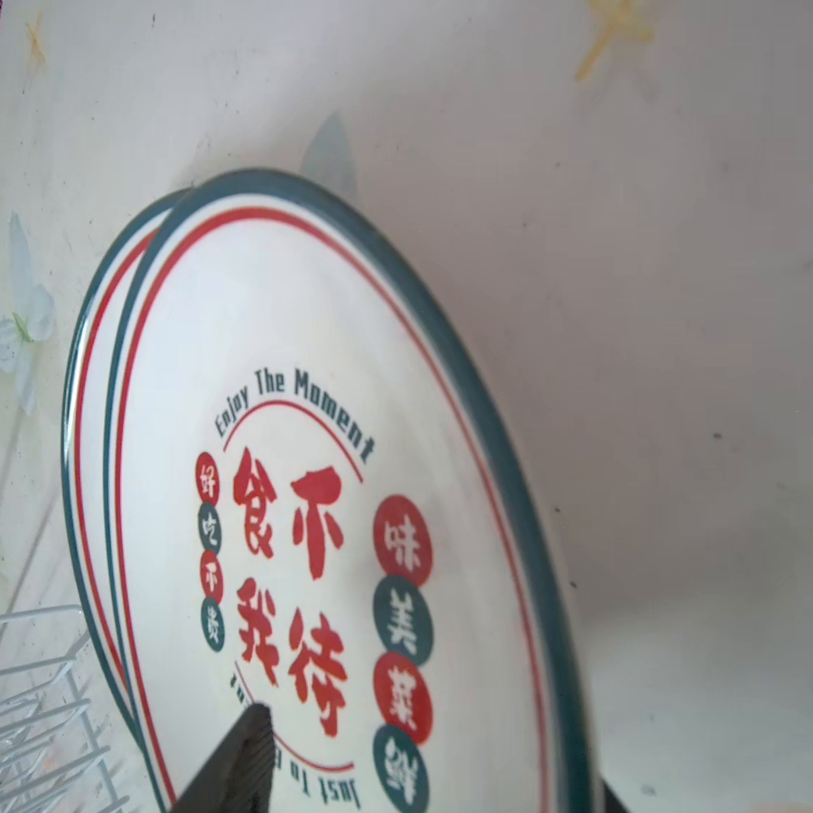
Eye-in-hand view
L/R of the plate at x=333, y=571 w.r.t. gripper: Left
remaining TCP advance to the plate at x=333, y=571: 0.045 metres
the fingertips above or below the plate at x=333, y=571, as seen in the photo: Below
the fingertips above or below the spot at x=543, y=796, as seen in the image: Above
